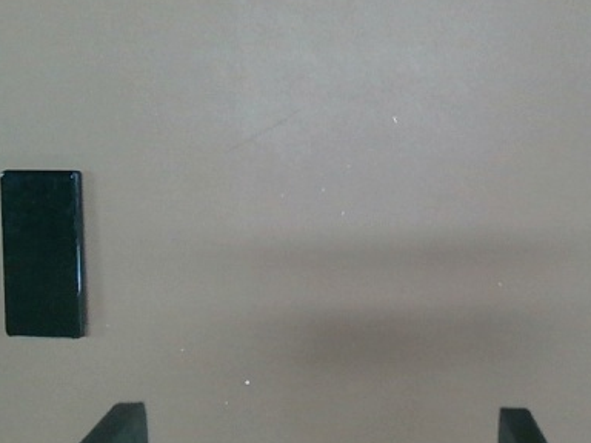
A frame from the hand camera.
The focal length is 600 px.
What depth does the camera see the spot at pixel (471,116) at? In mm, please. About 523 mm
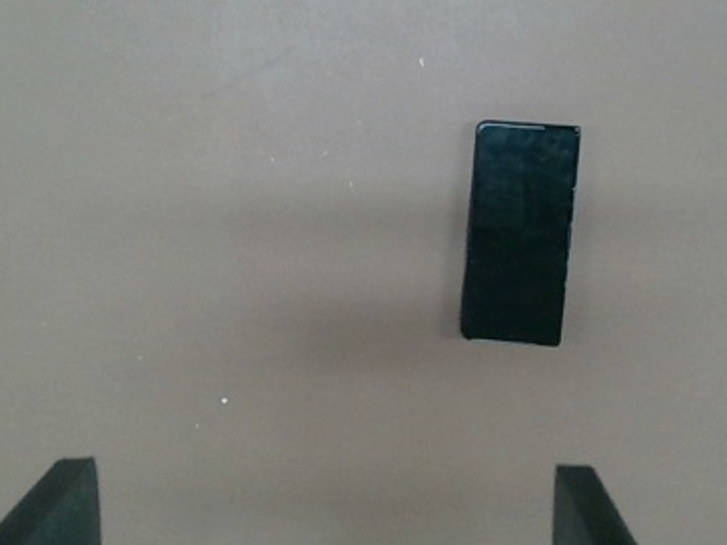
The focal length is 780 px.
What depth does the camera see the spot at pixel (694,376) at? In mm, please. About 569 mm
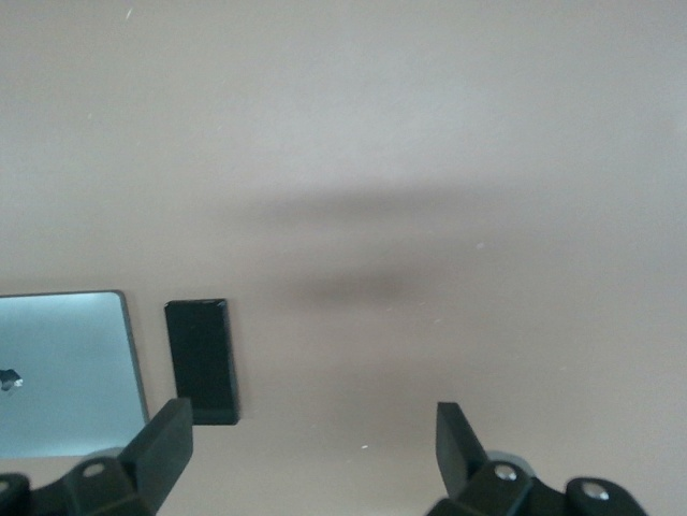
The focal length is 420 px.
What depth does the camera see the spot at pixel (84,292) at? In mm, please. About 481 mm
